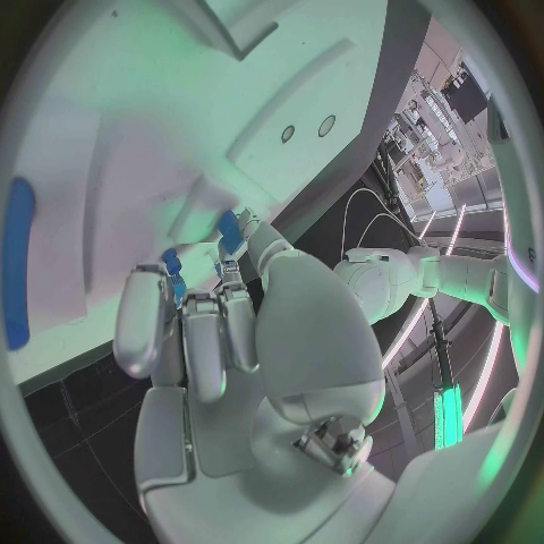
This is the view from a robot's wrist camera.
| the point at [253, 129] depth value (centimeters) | 8.2 |
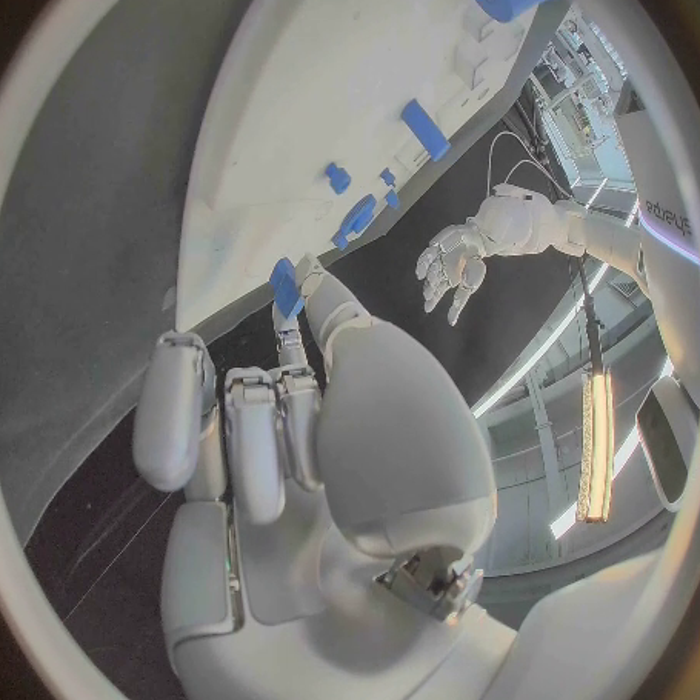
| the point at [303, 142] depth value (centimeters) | 7.6 |
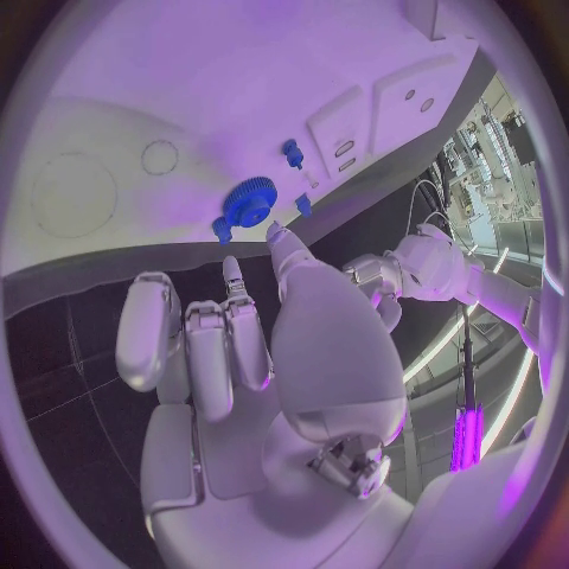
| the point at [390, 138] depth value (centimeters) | 14.7 |
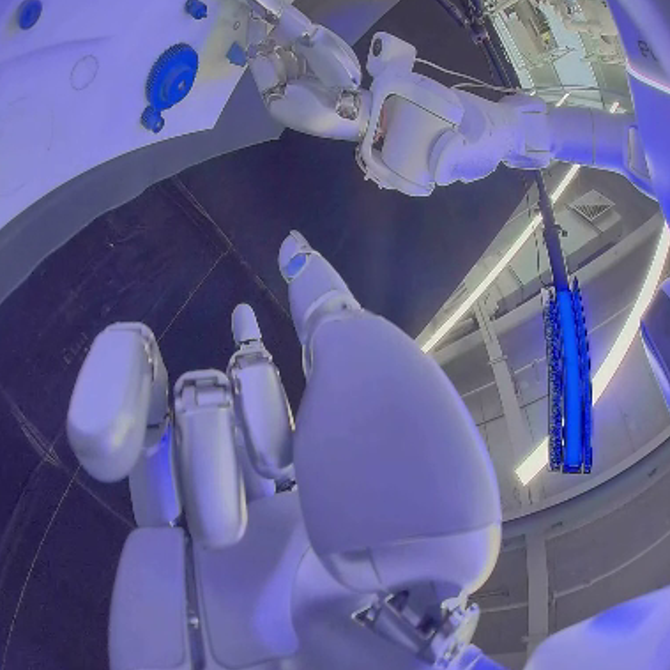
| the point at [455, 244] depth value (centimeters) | 124.1 |
